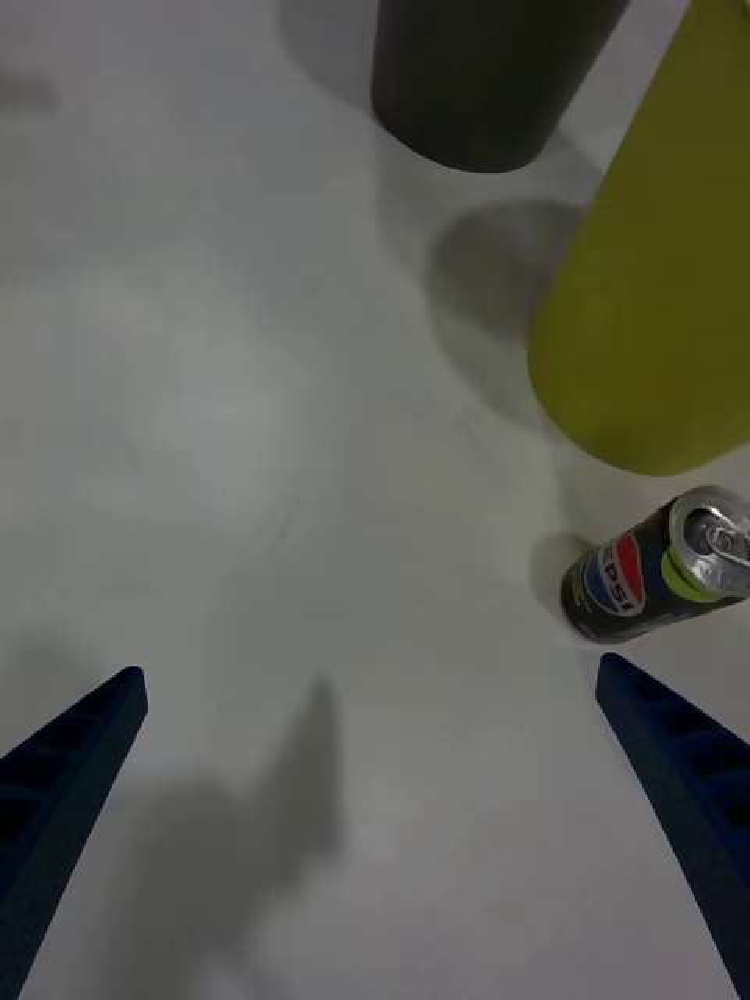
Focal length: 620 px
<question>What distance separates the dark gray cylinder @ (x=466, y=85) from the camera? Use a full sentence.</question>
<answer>The estimated depth of the dark gray cylinder @ (x=466, y=85) from the camera is 422mm.</answer>
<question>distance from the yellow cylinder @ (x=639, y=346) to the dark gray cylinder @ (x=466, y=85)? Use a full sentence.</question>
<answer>distance from the yellow cylinder @ (x=639, y=346) to the dark gray cylinder @ (x=466, y=85) is roughly 243mm</answer>
